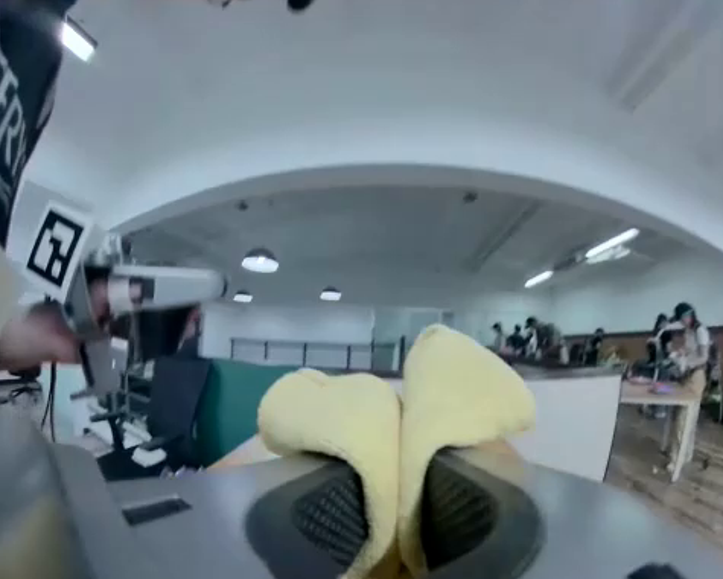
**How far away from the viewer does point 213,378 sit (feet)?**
Its depth is about 3.9 feet.

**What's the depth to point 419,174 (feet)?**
4.5 feet or so.

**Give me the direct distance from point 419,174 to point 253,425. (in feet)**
~5.9 feet

